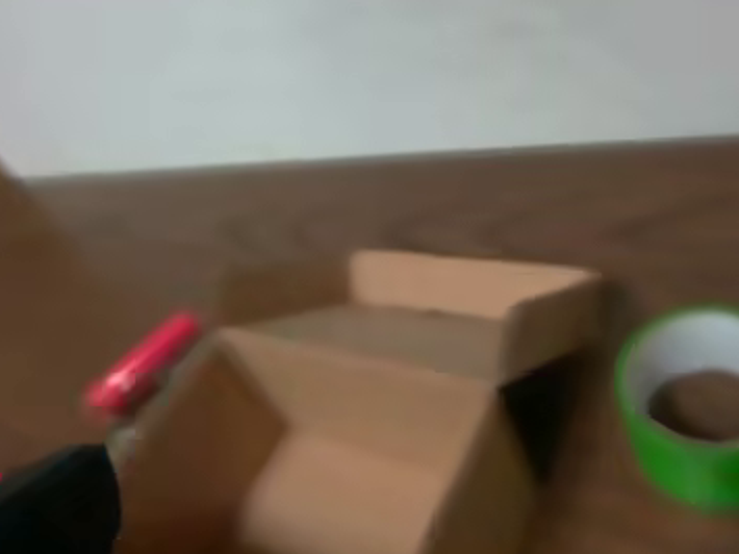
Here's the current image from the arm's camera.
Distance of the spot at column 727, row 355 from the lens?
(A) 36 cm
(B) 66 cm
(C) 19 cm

A

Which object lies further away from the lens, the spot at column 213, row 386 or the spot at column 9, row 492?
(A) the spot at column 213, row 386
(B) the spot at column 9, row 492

A

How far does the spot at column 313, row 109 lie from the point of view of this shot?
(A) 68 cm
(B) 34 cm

A

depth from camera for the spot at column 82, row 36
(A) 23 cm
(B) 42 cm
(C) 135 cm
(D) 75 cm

D

